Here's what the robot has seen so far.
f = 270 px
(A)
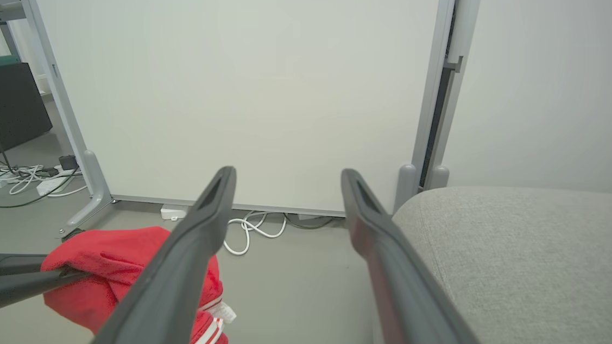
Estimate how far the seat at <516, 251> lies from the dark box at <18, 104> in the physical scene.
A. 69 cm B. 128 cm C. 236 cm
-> C
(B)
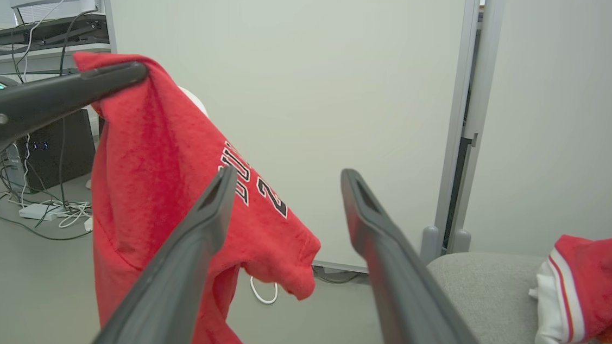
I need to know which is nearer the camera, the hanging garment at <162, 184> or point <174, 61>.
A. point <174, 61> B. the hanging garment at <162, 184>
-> B
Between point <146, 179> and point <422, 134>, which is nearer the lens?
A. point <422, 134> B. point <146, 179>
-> B
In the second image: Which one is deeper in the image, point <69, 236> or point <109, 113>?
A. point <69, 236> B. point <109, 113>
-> A
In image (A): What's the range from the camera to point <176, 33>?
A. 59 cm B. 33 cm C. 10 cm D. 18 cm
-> A
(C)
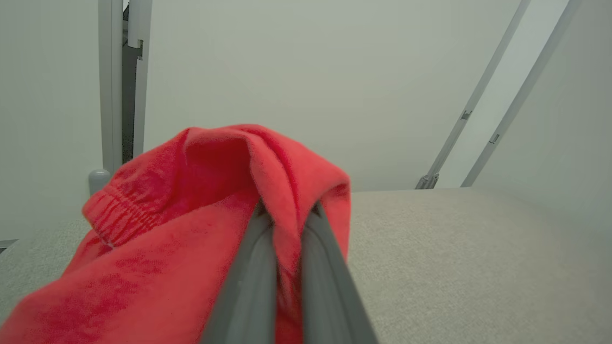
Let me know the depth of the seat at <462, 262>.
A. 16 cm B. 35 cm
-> B
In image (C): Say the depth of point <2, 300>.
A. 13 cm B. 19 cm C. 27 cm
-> B
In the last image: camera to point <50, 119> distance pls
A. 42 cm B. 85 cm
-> A
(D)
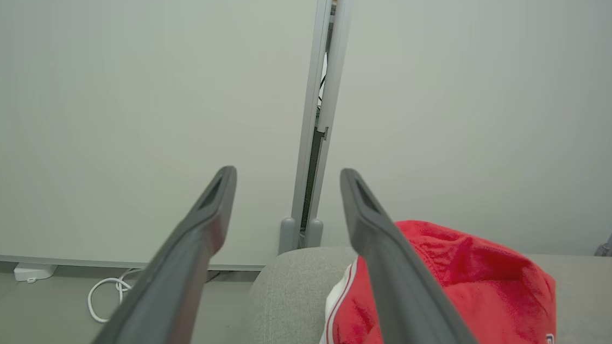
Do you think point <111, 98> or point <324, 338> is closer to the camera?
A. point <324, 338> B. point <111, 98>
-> A
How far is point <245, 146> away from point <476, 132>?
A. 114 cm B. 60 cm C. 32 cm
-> B
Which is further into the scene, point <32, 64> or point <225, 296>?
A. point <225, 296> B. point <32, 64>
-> A
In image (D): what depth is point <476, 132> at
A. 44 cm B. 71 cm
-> B
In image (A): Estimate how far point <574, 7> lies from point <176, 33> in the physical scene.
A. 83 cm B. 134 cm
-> A
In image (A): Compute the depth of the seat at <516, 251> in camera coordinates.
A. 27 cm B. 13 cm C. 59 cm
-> A
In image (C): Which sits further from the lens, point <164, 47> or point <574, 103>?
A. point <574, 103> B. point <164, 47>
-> A
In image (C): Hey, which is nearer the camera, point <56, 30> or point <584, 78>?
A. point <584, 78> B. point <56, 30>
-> B
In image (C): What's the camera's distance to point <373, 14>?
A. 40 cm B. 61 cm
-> B
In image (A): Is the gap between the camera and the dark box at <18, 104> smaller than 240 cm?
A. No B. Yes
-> B
